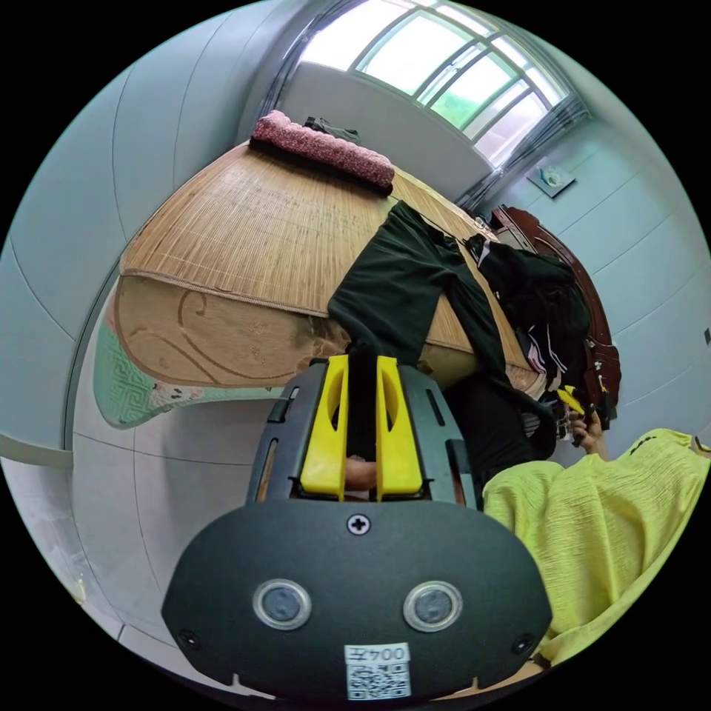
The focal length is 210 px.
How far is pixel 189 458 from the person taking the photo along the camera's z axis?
578 mm

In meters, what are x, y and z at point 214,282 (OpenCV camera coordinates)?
(-0.225, -0.124, 0.270)

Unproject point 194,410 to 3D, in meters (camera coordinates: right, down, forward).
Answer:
(-0.637, 0.190, 0.658)

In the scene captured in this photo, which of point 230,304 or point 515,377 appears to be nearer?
point 230,304

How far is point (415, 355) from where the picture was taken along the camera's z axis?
1.392 ft

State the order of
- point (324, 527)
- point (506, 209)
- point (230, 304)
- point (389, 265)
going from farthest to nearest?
point (506, 209)
point (389, 265)
point (230, 304)
point (324, 527)

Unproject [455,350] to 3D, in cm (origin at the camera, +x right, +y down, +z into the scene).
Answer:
(25.4, -2.9, 51.1)

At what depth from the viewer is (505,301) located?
0.921 meters

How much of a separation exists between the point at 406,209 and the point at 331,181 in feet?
1.036

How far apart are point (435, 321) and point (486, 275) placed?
31.04 inches

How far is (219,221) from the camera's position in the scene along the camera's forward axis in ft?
0.995

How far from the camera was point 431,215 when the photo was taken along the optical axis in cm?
95.1

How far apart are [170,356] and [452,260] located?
893 mm

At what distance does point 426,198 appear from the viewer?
1.121m

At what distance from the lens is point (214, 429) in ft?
2.200

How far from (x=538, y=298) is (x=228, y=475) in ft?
5.271

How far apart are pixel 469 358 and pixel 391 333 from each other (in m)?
0.295

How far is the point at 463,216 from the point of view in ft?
4.898

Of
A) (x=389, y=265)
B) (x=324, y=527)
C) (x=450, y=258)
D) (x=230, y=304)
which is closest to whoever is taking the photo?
(x=324, y=527)

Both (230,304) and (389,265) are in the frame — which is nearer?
(230,304)

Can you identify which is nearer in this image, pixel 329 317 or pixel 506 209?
pixel 329 317

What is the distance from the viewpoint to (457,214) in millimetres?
1398

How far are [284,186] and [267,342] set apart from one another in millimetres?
499
